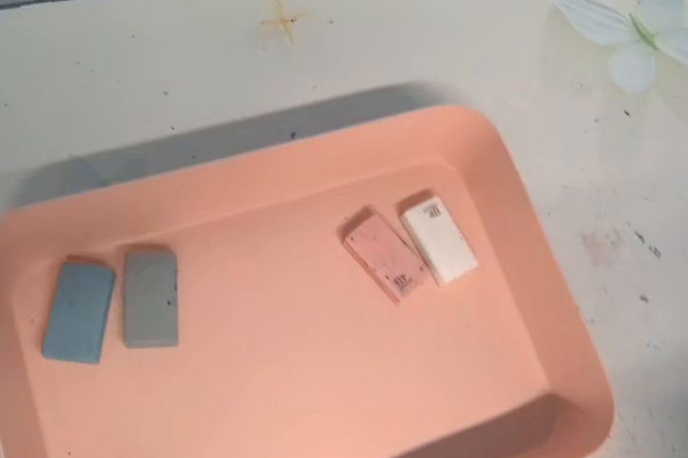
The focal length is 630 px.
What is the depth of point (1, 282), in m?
0.302
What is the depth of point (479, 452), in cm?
33.4
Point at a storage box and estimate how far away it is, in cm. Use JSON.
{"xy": [582, 412], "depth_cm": 33.1}
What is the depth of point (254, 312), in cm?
33.1
